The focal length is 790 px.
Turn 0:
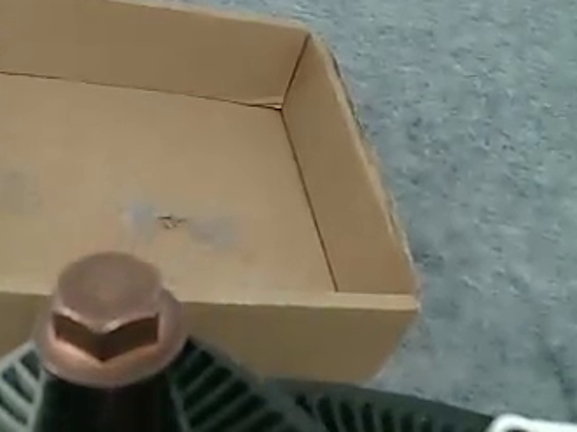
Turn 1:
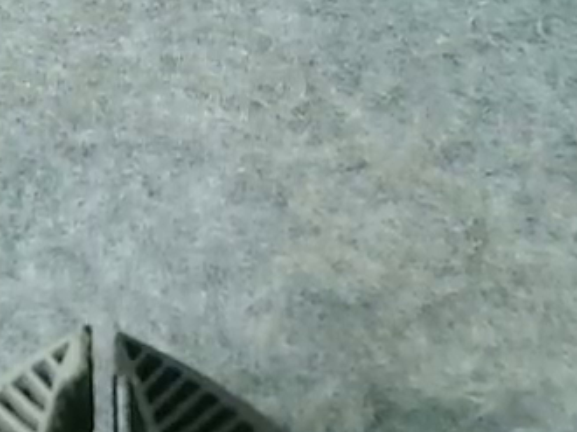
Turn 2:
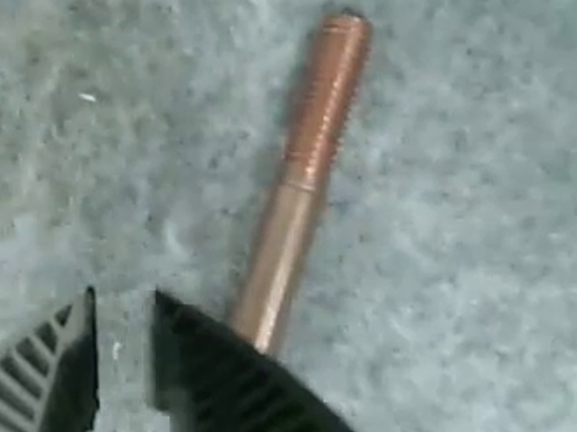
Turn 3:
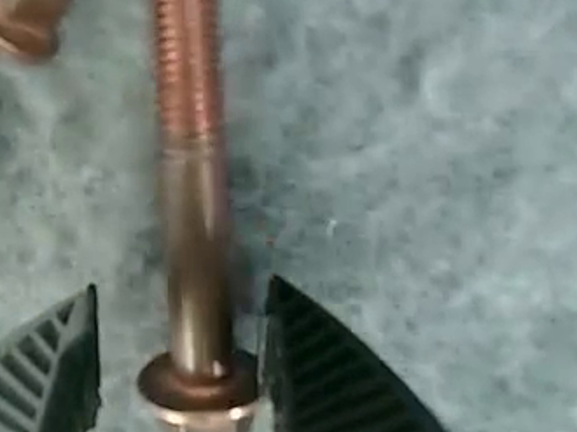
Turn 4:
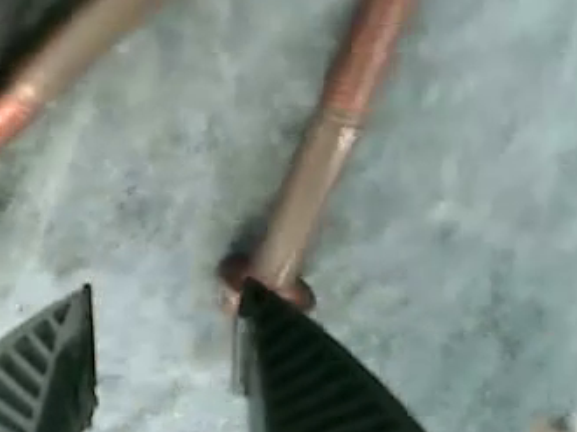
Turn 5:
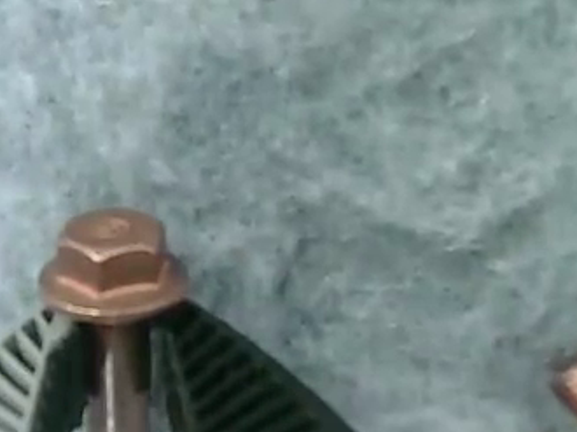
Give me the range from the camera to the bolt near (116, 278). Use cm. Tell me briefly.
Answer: Roughly 10.7 cm.
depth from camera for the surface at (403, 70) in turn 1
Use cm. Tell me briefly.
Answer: That's 23.9 cm.
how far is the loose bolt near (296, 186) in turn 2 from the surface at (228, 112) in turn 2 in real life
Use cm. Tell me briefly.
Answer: About 1.9 cm.
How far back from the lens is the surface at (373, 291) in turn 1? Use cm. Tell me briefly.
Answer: I'd estimate 20.4 cm.
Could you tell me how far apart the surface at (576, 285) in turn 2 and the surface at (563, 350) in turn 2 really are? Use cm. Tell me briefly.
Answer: Close to 1.2 cm.
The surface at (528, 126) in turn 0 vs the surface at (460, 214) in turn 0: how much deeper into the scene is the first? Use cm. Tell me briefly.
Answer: Estimated 6.1 cm.
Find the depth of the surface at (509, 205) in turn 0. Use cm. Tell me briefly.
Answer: Around 41.7 cm.
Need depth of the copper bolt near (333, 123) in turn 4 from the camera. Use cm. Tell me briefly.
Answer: About 15.6 cm.
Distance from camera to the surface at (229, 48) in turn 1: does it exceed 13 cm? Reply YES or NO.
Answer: YES
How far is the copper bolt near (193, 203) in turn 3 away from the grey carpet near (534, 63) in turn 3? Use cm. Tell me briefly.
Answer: Close to 5.6 cm.
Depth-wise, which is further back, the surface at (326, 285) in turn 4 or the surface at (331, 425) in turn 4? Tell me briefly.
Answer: The surface at (326, 285) in turn 4 lies farther out.
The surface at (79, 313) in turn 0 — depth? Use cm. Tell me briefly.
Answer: About 10.8 cm from the camera.
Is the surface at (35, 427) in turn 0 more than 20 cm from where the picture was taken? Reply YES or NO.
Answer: NO
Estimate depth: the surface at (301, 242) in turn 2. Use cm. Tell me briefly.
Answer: About 14.6 cm.
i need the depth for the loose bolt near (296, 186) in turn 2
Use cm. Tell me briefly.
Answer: Maybe 14.3 cm.
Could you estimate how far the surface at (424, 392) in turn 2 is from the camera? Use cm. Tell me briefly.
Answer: 15.6 cm, roughly.
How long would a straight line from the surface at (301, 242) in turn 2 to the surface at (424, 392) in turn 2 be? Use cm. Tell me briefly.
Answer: Roughly 3.9 cm.
